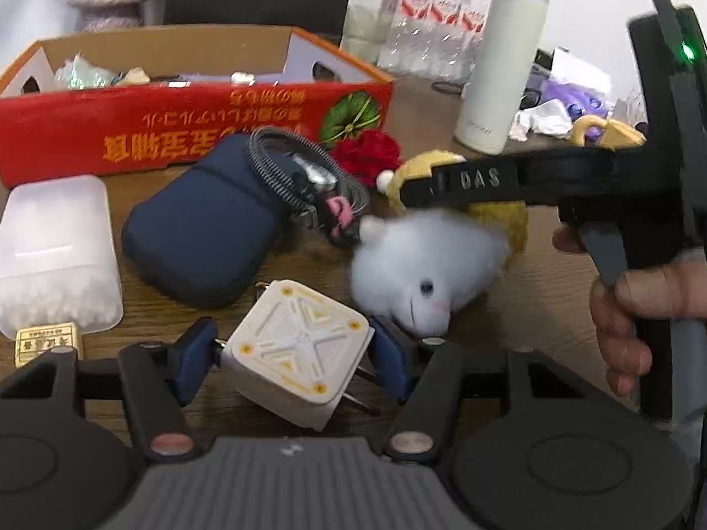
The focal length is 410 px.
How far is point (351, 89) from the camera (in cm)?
31.3
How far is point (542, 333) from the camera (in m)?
0.21
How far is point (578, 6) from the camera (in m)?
0.66
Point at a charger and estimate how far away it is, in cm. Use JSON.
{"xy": [295, 353], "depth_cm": 12.2}
